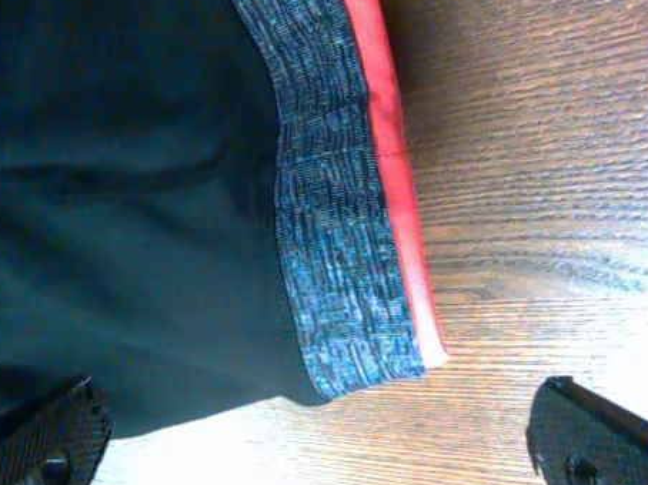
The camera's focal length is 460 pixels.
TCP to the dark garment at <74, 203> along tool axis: 96 millimeters.
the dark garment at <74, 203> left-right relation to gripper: Left.
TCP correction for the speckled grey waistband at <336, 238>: Right: 5 millimeters; up: 13 millimeters.
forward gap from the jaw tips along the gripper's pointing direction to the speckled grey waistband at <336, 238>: 52 millimeters.
